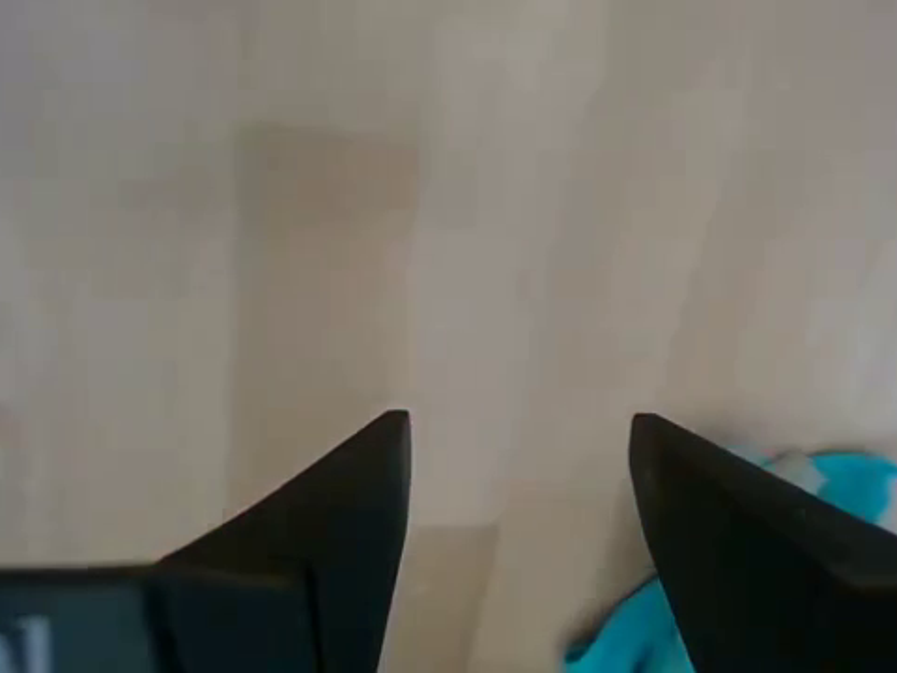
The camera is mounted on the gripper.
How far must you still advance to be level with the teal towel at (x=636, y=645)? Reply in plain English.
Roughly 10.0 cm ahead of the tips.
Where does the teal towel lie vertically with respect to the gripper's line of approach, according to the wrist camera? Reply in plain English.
Estimate: 15.8 cm down.
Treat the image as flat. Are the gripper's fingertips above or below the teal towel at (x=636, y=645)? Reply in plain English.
In the image, the gripper's fingertips are above the teal towel at (x=636, y=645).
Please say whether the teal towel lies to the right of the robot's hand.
yes
